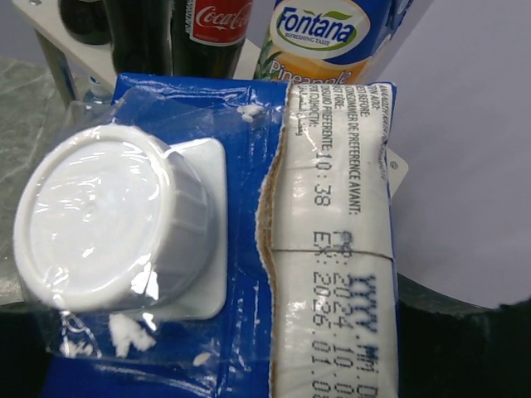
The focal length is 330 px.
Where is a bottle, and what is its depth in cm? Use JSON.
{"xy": [209, 28], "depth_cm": 24.4}
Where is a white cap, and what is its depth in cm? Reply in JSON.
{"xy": [114, 220], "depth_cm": 5.4}
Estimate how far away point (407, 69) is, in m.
0.605
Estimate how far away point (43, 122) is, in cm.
69.4
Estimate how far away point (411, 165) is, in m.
0.536
